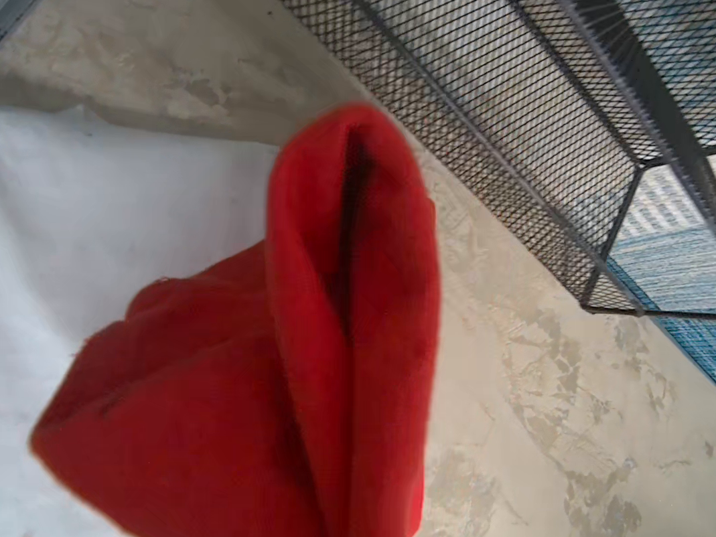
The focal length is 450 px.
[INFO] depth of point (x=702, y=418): 52.5 centimetres
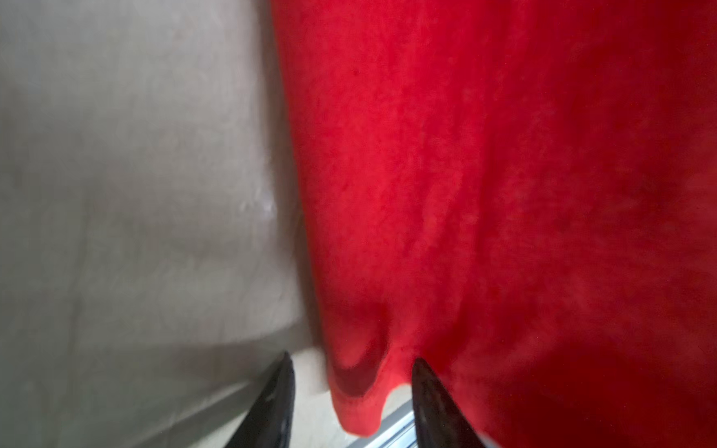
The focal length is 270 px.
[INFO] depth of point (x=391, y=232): 8.6 centimetres
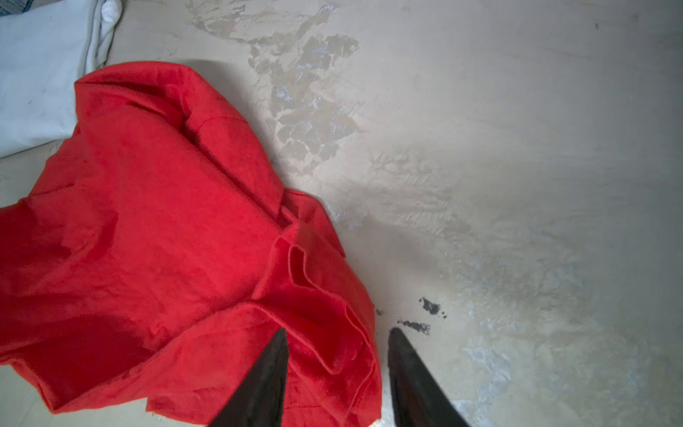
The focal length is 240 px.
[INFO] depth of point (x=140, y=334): 23.4 centimetres
